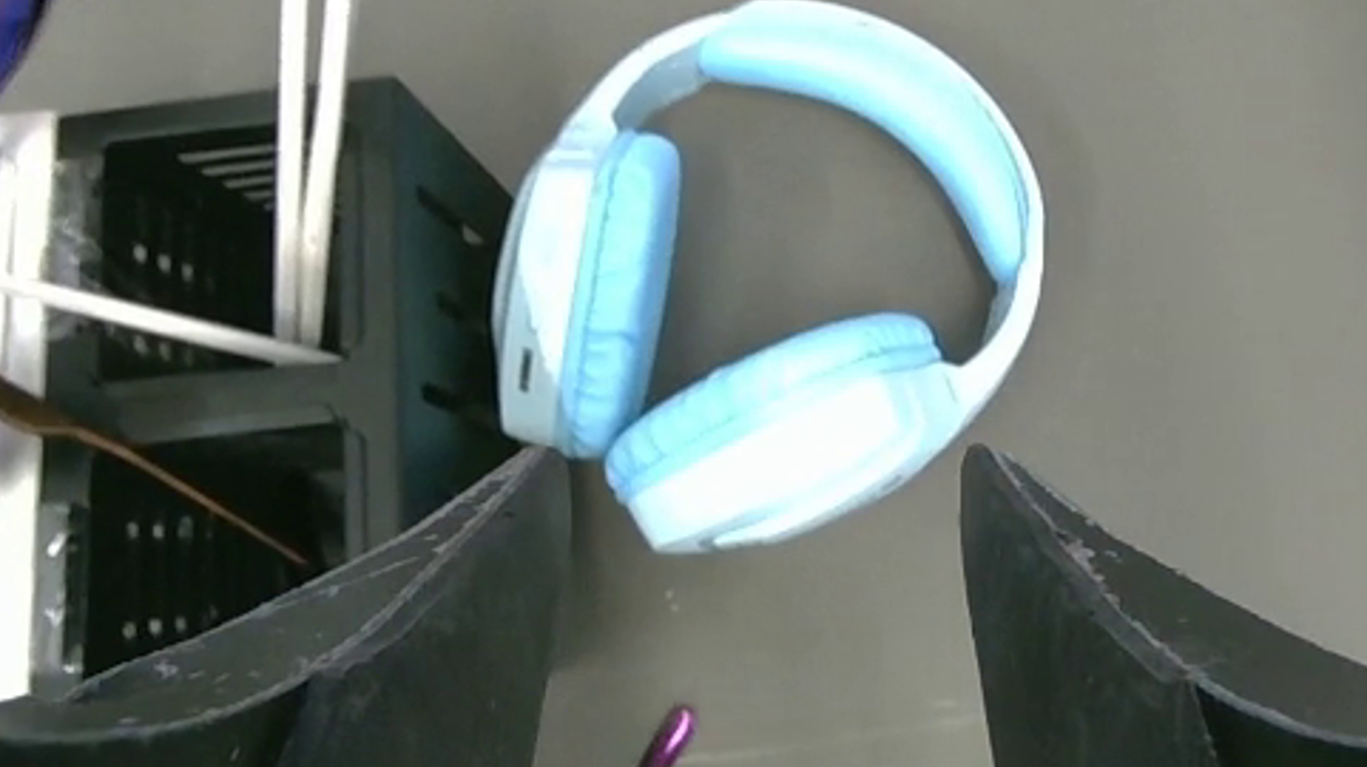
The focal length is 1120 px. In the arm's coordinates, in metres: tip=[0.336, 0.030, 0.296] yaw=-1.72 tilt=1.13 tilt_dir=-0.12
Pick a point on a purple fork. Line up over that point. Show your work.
Purple fork: pixel (672, 737)
Where the gripper would land: (821, 564)
Error right in the image ≈ -0.055 m
Error up in the image ≈ -0.063 m
Image right, in the arm's axes = (cos(yaw), sin(yaw)) = (cos(-1.72), sin(-1.72)) = (-0.149, -0.989)
Image up, in the arm's axes = (-sin(yaw), cos(yaw)) = (0.989, -0.149)
Move = error right × image right + error up × image up = -0.055 × (-0.149, -0.989) + (-0.063) × (0.989, -0.149) = (-0.054, 0.064) m
New position = tip + move = (0.336, 0.030) + (-0.054, 0.064) = (0.282, 0.094) m
Distance to move = √((-0.054)² + 0.064²) = 0.084 m
Lined up to begin with (within 0.02 m)? 0.084 ≥ 0.02, so no
